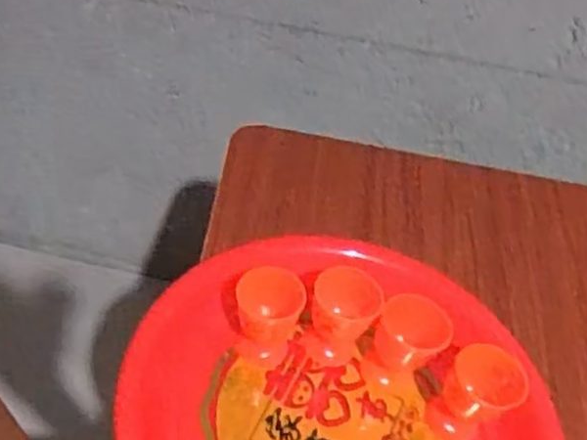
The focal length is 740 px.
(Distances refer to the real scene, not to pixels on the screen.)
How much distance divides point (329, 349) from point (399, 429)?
0.218 ft

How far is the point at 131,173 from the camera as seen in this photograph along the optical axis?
0.999 meters

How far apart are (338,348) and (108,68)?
20.63 inches

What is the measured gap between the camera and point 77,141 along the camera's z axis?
3.154 ft

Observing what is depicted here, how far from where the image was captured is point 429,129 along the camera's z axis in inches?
34.93

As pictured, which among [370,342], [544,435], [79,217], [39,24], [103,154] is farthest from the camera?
[79,217]

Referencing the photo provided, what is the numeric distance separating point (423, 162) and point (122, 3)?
0.386 metres

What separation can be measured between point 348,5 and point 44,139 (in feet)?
1.459

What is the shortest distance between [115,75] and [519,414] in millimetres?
616

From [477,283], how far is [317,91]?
0.380 m

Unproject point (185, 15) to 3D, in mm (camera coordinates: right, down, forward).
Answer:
(-118, -221, 801)

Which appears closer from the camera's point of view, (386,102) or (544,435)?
(544,435)

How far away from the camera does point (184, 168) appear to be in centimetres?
98.1

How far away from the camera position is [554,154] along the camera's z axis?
88.6 cm

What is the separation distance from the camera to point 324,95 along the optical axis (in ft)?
2.853

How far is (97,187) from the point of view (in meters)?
1.027

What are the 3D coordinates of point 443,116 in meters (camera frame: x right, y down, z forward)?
(0.164, -0.115, 0.868)

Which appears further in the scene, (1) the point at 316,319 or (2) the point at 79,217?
(2) the point at 79,217

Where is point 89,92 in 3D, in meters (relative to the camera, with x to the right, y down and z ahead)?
(-0.253, -0.159, 0.900)

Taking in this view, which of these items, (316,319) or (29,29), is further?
(29,29)

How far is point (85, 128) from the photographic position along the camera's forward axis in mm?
944

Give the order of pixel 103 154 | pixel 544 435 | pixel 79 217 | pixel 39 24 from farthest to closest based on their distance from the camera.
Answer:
pixel 79 217 > pixel 103 154 > pixel 39 24 > pixel 544 435

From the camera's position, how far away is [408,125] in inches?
34.88
